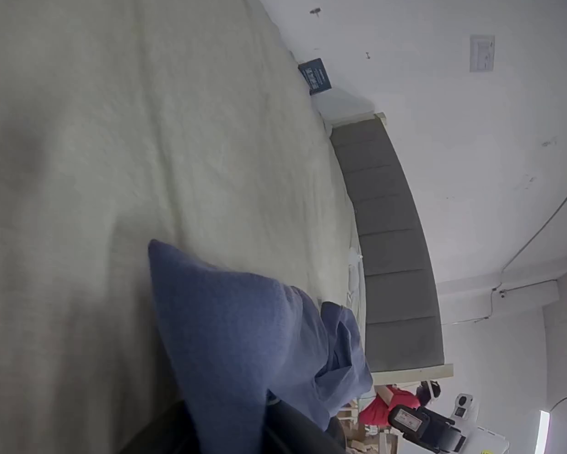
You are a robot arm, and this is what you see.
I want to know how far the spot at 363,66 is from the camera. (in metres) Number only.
1.068
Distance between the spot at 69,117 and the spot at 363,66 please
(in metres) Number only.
1.315
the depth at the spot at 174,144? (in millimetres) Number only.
126
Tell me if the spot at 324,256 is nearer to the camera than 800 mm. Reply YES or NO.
YES
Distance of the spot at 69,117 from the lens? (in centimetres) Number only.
6.8
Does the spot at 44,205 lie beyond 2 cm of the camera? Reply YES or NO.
YES
